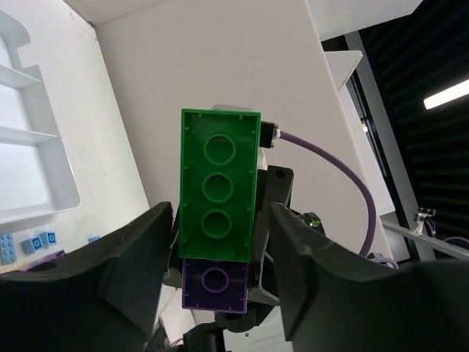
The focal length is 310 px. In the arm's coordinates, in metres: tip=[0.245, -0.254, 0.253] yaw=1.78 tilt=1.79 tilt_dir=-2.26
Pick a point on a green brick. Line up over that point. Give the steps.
Green brick: pixel (220, 139)
Going straight down, the gripper lands: left of the image
Error right in the image ≈ -0.032 m (as if seen from straight overhead; perspective puts the point's pixel right of the landing spot)
Error up in the image ≈ -0.015 m
Image right, in the arm's axes = (cos(yaw), sin(yaw)) = (cos(1.78), sin(1.78)) = (-0.208, 0.978)
Image up, in the arm's axes = (-sin(yaw), cos(yaw)) = (-0.978, -0.208)
Move = error right · image right + error up · image up = -0.032 · (-0.208, 0.978) + (-0.015) · (-0.978, -0.208) = (0.021, -0.028) m
Target = tip + move = (0.245, -0.254) + (0.021, -0.028) = (0.266, -0.282) m
Distance to move = √(0.021² + (-0.028)²) = 0.035 m
Lined up to begin with (within 0.02 m)? 0.035 ≥ 0.02, so no
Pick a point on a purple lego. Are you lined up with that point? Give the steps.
Purple lego: pixel (214, 285)
Going straight down, the gripper lands: left of the image
Error right in the image ≈ 0.030 m
Error up in the image ≈ -0.013 m
Image right, in the arm's axes = (cos(yaw), sin(yaw)) = (cos(1.78), sin(1.78)) = (-0.208, 0.978)
Image up, in the arm's axes = (-sin(yaw), cos(yaw)) = (-0.978, -0.208)
Move = error right · image right + error up · image up = 0.030 · (-0.208, 0.978) + (-0.013) · (-0.978, -0.208) = (0.006, 0.032) m
Target = tip + move = (0.245, -0.254) + (0.006, 0.032) = (0.251, -0.222) m
Distance to move = √(0.006² + 0.032²) = 0.033 m
Lined up (within 0.02 m)? 0.033 ≥ 0.02, so no
